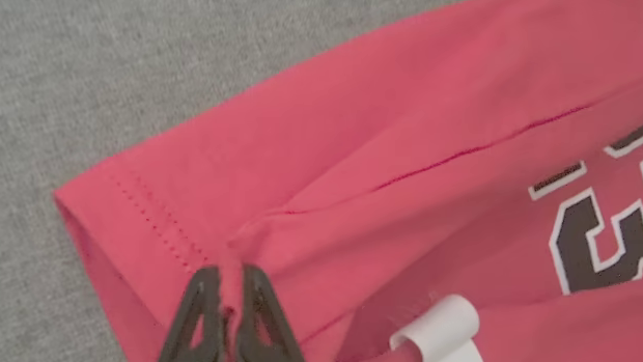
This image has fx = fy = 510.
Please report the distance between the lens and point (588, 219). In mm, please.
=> about 204 mm
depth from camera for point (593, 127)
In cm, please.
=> about 19.1 cm
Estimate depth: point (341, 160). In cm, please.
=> about 15.6 cm
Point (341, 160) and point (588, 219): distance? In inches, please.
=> about 4.2 in
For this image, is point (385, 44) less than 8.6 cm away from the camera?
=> no
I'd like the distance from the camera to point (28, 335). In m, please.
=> about 0.119 m
